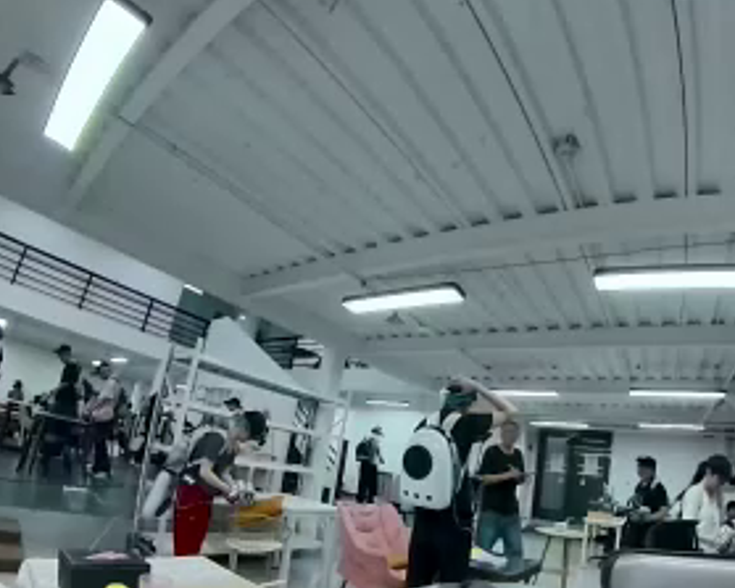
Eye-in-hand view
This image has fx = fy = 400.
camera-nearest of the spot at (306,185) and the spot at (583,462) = spot at (306,185)
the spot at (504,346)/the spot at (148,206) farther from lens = spot at (504,346)
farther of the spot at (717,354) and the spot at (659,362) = spot at (659,362)
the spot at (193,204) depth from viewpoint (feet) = 11.0
